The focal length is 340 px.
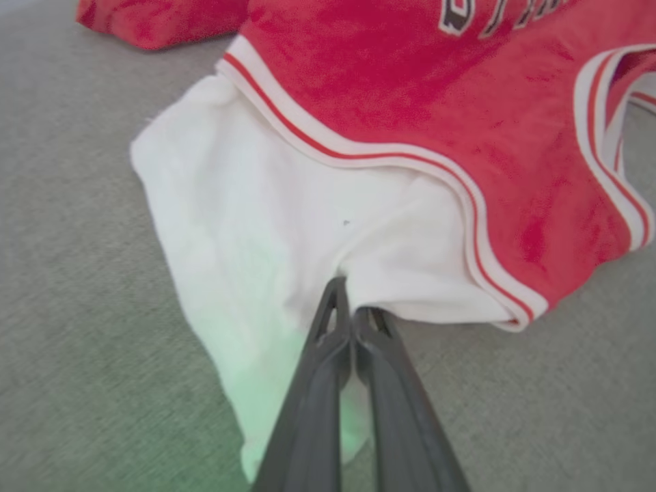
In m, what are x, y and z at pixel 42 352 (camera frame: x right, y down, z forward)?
(-0.094, 0.035, 0.115)

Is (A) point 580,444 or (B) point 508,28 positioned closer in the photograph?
(A) point 580,444

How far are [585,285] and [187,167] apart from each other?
16.5 centimetres

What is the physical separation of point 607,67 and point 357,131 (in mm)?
124

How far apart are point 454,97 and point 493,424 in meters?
0.131

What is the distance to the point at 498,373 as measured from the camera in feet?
0.384

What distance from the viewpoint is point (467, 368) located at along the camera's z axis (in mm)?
117

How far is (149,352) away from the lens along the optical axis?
0.375ft

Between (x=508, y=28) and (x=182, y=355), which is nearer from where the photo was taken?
(x=182, y=355)

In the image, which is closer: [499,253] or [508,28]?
[499,253]

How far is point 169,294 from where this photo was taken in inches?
4.78

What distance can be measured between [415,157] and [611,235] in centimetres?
8.4

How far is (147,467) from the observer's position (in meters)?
0.103

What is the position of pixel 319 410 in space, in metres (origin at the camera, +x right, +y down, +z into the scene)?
(-0.002, 0.030, 0.062)

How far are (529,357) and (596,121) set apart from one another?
107 millimetres

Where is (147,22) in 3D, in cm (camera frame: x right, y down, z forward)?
(-9.3, -11.5, 17.1)

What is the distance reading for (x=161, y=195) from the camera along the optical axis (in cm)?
12.7

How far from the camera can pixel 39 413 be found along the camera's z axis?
0.108 meters

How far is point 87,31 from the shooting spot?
0.190 metres

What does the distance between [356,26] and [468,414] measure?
0.154 metres

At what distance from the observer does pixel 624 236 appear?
0.121m
